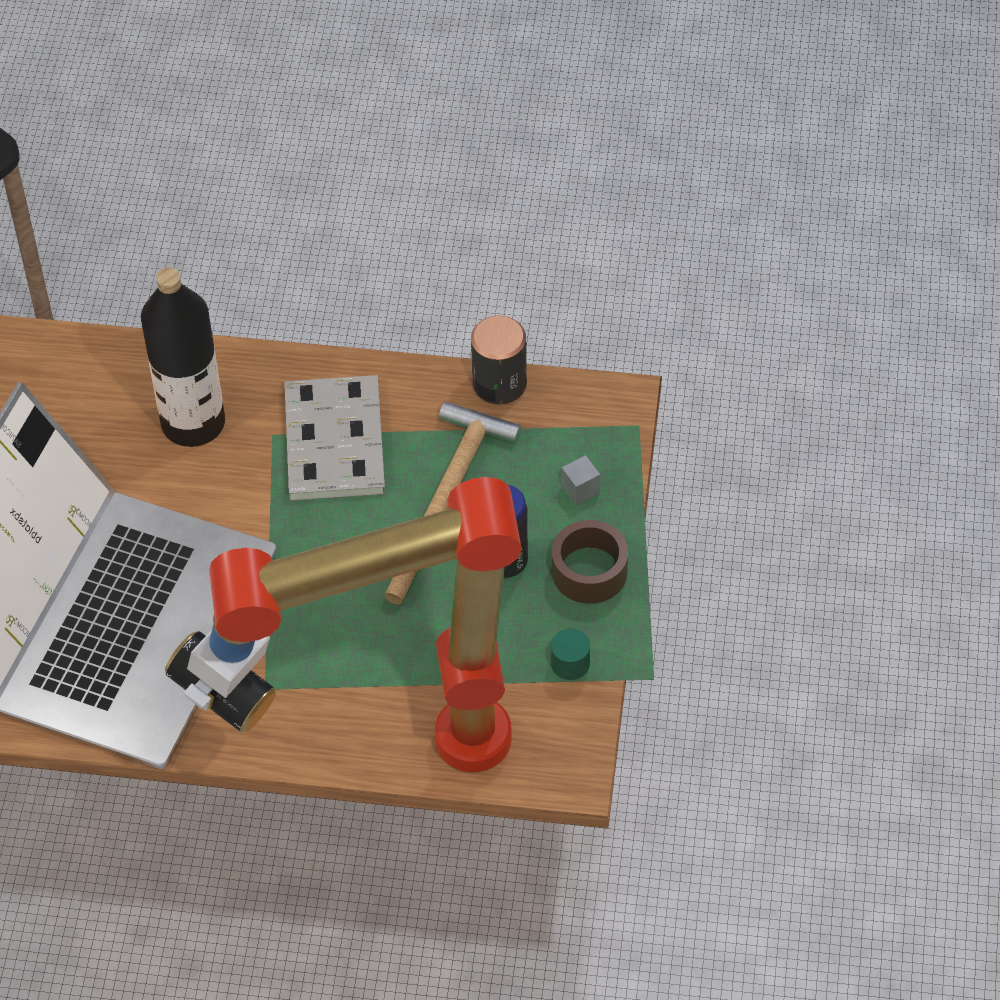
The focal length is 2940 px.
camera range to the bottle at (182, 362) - 3.82 m
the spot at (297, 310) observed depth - 4.97 m
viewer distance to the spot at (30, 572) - 3.79 m
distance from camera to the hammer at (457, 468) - 3.92 m
